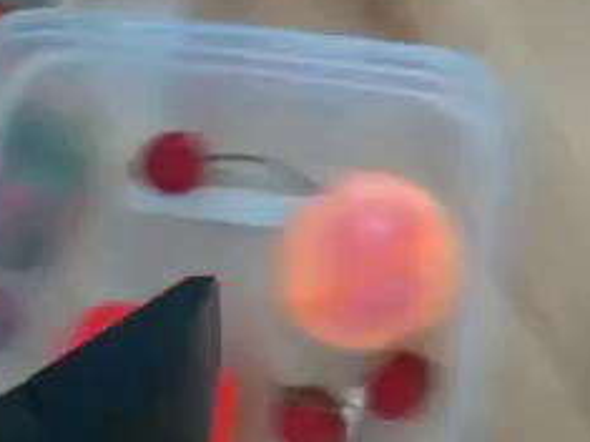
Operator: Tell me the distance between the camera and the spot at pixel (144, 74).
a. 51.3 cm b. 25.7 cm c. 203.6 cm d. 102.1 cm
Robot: b.
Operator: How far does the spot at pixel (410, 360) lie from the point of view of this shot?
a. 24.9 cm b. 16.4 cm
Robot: a.
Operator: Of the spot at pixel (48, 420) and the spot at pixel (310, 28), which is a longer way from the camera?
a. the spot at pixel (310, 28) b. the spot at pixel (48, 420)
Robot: a.
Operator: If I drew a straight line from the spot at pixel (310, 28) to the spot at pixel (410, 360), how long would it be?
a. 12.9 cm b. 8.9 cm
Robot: a.
